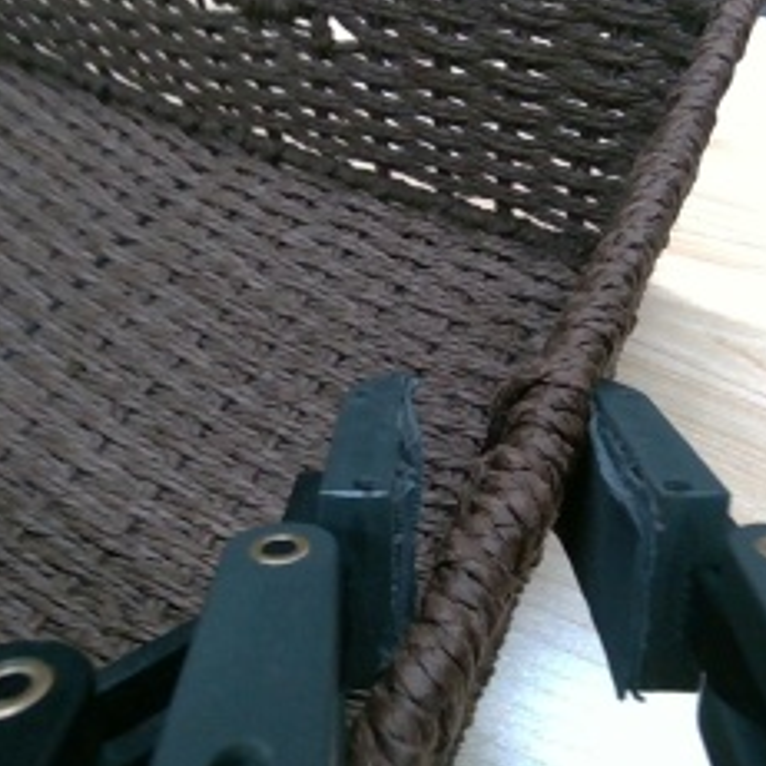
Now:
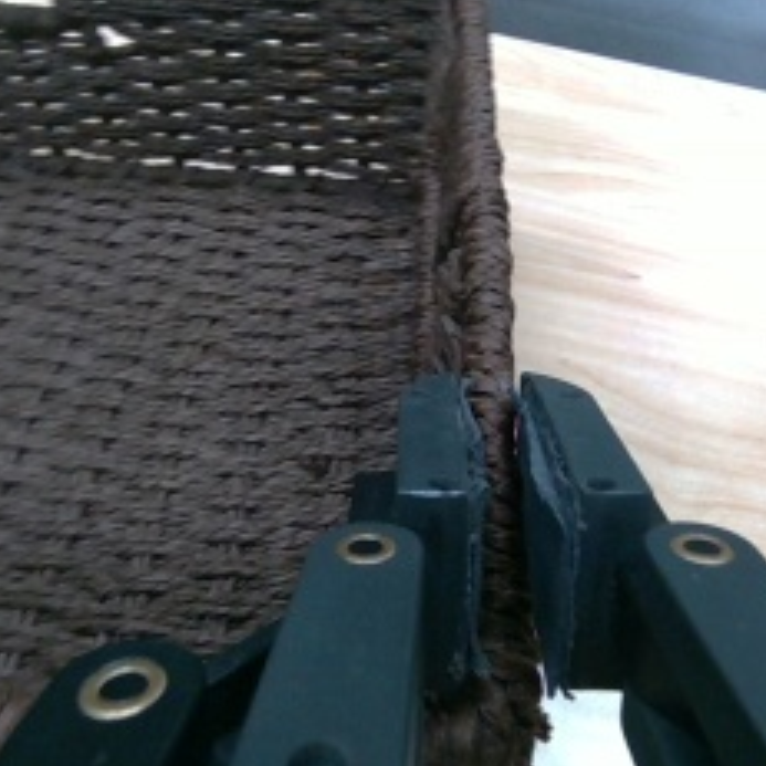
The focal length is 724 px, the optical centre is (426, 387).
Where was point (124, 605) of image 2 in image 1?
hidden
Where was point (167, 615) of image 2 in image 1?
hidden
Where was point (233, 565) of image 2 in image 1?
hidden
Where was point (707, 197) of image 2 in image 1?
out of view
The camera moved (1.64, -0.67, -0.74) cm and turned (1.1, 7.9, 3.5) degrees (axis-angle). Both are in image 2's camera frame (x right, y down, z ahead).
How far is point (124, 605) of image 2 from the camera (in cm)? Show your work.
In image 1: hidden, so can't triangulate
Depth by eye ≈ 19.5 cm
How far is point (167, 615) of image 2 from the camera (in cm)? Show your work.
In image 1: hidden, so can't triangulate
Depth by eye ≈ 19.4 cm
